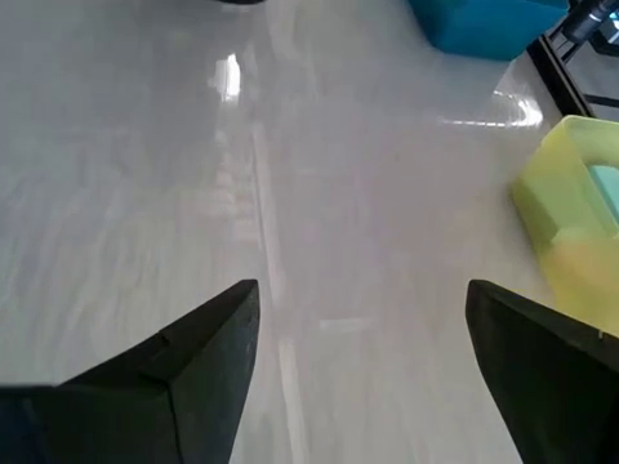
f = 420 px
Point (x=134, y=264) appears at a camera distance of 222 mm.
Point (x=116, y=178) appears at a camera distance of 243 mm.
Point (x=265, y=227) appears at a camera distance of 256 mm.
Point (x=312, y=261) appears at a camera distance of 254 mm.
Point (x=393, y=294) appears at a camera distance of 258 mm.
